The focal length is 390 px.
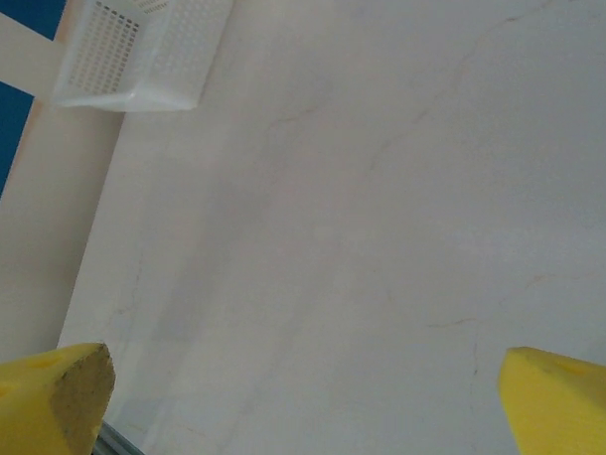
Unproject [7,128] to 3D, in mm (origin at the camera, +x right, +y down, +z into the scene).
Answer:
(-491, -164, 637)

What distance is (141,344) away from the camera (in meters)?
0.507

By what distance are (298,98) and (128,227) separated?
1.136 feet

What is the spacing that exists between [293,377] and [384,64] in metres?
0.309

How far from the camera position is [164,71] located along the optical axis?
0.487 m

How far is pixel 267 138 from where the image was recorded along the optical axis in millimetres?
457

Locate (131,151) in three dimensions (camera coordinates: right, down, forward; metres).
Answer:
(-0.294, -0.130, 0.663)

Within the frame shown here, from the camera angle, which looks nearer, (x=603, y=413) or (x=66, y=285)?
(x=603, y=413)

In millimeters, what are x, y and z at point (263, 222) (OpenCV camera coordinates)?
(-43, -6, 426)

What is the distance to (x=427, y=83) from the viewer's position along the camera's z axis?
13.54 inches

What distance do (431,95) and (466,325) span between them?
0.638 ft

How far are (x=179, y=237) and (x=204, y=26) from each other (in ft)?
0.957

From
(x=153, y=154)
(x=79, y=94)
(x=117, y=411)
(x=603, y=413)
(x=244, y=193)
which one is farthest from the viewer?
(x=79, y=94)

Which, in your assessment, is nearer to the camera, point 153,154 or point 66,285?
point 153,154

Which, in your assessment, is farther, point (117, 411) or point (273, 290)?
point (117, 411)

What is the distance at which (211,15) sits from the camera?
0.536 metres

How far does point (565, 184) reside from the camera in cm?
26.0

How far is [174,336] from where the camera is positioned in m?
0.470

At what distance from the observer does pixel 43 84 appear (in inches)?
26.47

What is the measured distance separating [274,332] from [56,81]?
61.8cm

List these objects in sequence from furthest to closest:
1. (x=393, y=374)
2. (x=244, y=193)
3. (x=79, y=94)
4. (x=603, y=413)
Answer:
1. (x=79, y=94)
2. (x=244, y=193)
3. (x=393, y=374)
4. (x=603, y=413)

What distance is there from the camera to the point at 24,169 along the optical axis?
65.7 centimetres

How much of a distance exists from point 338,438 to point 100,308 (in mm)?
445
